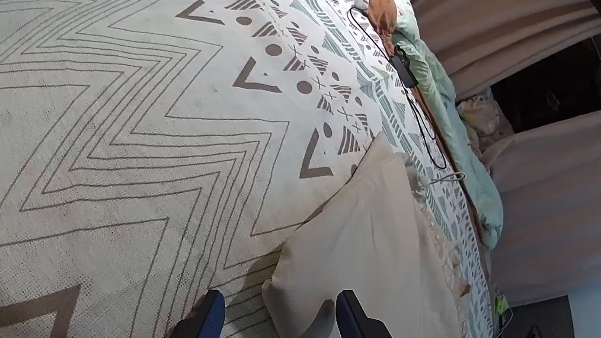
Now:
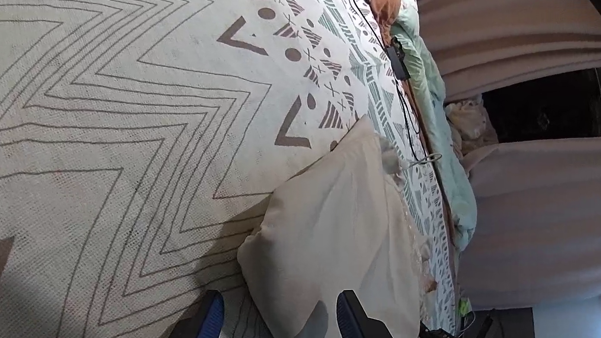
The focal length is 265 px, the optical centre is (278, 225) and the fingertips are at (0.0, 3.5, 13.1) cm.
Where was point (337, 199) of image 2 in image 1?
[363, 223]
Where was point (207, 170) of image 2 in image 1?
[242, 212]
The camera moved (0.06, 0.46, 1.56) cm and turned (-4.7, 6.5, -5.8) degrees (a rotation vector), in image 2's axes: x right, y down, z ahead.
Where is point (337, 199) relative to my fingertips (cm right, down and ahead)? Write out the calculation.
In image 1: (363, 223)
Lens distortion: small
With the camera's turn undone = (363, 223) rotated by (4.7, -6.5, 5.8) degrees = (332, 208)
Disparity in y = 208 - 199 = 9 px, too small to triangulate
Depth ≈ 16.6 cm
Right of the camera = (x - centre x) · depth / focal length = (337 - 278) · 16.6 / 265 = 3.7 cm
Down from the camera = (y - centre y) · depth / focal length = (199 - 225) · 16.6 / 265 = -1.6 cm
Offset = (right, down, depth) - fingertips = (3.7, -1.6, 16.6) - (0.0, 3.5, 13.1) = (3.7, -5.1, 3.5) cm
Would the fingertips close on that exact spot? no
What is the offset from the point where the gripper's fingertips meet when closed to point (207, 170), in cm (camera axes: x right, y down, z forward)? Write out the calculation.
In image 1: (242, 212)
Lens distortion: too large to triangulate
Depth ≈ 12.0 cm
Right of the camera = (x - centre x) · depth / focal length = (207 - 278) · 12.0 / 265 = -3.2 cm
Down from the camera = (y - centre y) · depth / focal length = (170 - 225) · 12.0 / 265 = -2.5 cm
Offset = (right, down, depth) - fingertips = (-3.2, -2.5, 12.0) - (0.0, 3.5, 13.1) = (-3.2, -6.0, -1.1) cm
Would the fingertips close on that exact spot? no
